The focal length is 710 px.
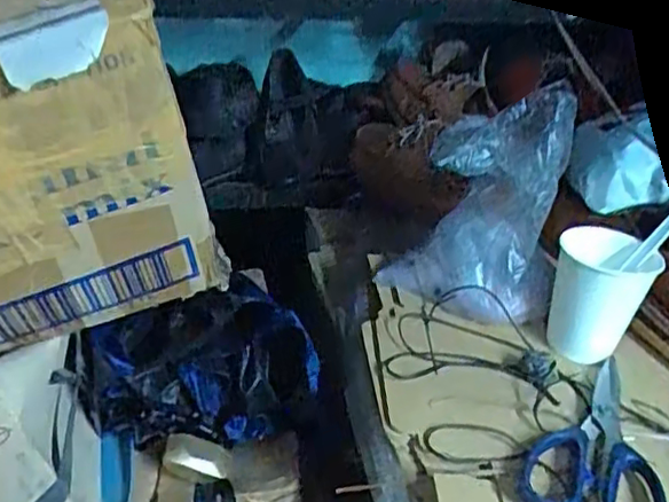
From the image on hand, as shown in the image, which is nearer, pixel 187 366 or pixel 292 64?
pixel 187 366

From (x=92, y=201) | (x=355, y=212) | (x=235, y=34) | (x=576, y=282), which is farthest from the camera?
(x=235, y=34)

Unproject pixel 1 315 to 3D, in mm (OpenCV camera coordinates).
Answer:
(-202, 39, 429)

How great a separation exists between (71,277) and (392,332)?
9.25 inches

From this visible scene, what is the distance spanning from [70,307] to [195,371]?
124mm

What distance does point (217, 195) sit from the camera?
836 millimetres

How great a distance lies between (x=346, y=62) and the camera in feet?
3.558

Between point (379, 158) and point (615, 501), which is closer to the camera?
point (615, 501)

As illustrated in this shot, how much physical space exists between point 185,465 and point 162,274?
16.4cm

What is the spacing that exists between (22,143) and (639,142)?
48.5cm

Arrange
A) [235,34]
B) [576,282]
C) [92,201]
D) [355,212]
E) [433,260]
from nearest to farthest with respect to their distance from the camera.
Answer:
1. [92,201]
2. [576,282]
3. [433,260]
4. [355,212]
5. [235,34]

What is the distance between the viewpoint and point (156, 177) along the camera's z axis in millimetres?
411

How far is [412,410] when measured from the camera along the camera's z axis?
1.541ft

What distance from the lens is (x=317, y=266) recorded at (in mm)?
709

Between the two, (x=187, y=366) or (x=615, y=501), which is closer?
(x=615, y=501)

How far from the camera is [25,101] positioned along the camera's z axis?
0.338m

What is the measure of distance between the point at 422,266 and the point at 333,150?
1.020 feet

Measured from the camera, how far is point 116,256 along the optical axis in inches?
17.06

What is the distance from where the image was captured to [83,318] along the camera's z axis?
46.5 cm

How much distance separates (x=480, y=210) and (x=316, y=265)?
0.625ft

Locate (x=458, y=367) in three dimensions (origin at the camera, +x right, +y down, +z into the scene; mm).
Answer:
(91, 85, 519)

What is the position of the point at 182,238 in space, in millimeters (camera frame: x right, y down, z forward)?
(-96, -8, 445)

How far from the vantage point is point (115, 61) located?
358 mm
